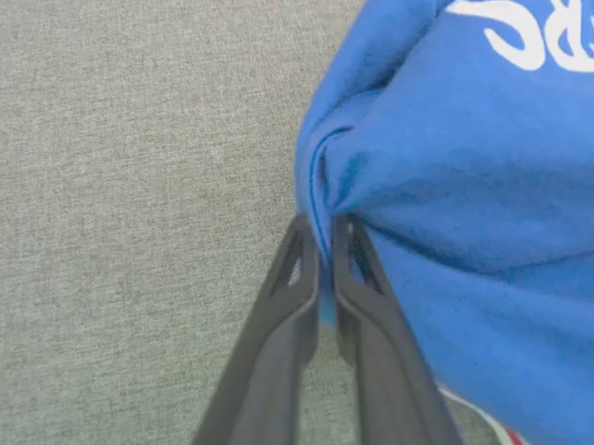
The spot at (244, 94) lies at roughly 18.4 centimetres from the camera.
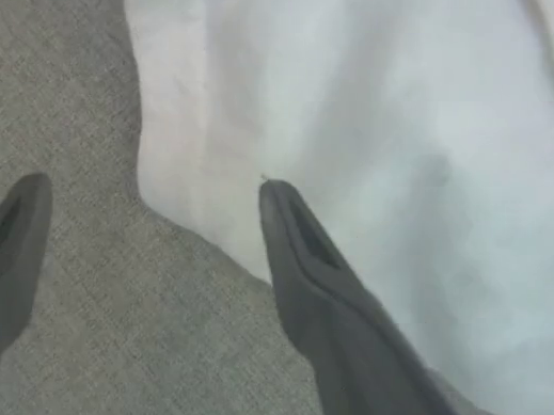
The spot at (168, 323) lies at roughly 15.5 centimetres from the camera.
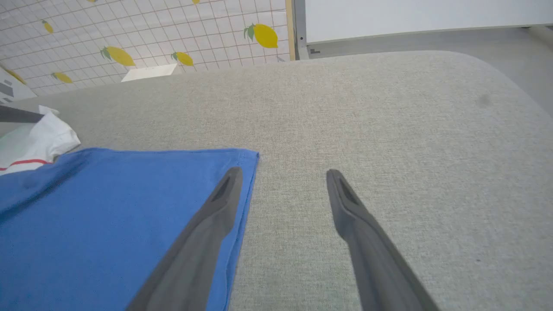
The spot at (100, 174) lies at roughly 21.9 centimetres from the camera.
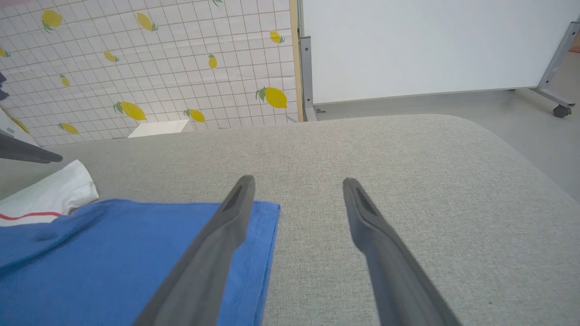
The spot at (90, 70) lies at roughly 74.5 centimetres from the camera.
